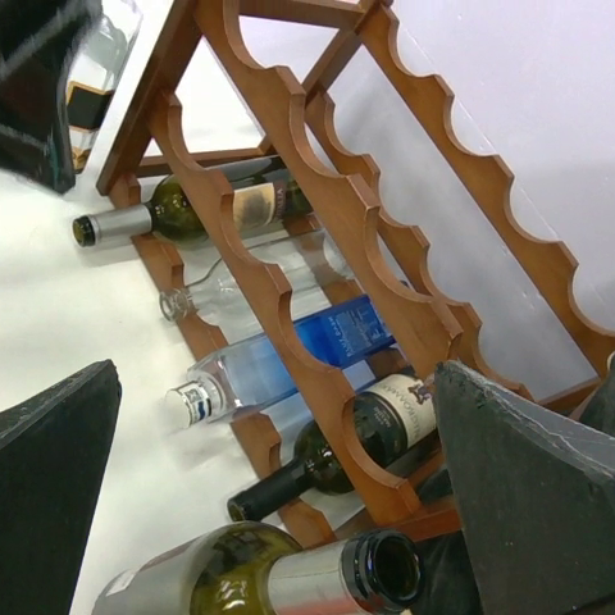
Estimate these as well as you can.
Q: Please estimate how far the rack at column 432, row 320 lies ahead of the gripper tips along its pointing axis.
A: 12.7 cm.
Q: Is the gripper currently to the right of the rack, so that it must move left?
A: No.
